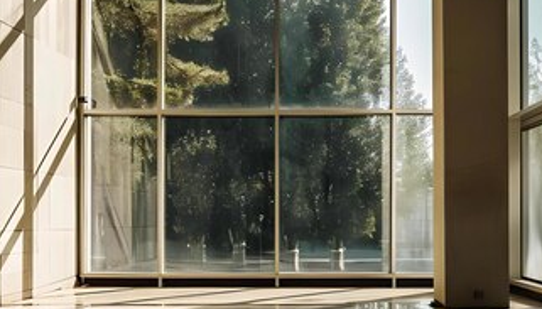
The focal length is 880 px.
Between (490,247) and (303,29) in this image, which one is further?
(303,29)

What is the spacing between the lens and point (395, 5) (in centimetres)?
1716

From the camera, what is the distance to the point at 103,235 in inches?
665

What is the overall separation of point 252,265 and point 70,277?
3.44 meters

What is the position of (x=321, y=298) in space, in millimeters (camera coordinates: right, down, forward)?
(831, 2355, 14259)

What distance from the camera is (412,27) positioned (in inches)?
676

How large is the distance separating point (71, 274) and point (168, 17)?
5.33m

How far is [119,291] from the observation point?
15.6 meters

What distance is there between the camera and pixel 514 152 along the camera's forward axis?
15.3m

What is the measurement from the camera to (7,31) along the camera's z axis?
1338cm

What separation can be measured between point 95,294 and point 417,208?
630cm

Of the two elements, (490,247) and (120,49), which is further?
(120,49)

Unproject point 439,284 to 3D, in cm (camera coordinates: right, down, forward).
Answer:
(251, 193, 1291)

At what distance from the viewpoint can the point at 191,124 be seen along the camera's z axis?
17135 millimetres

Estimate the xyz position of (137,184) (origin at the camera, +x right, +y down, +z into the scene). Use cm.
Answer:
(-258, 59, 1700)

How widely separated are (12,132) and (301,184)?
228 inches

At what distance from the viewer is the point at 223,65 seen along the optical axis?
17245 millimetres

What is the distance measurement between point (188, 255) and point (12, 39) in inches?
217

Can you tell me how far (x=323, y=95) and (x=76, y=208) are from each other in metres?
5.21

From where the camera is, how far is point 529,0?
14768mm

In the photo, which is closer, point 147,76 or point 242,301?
point 242,301
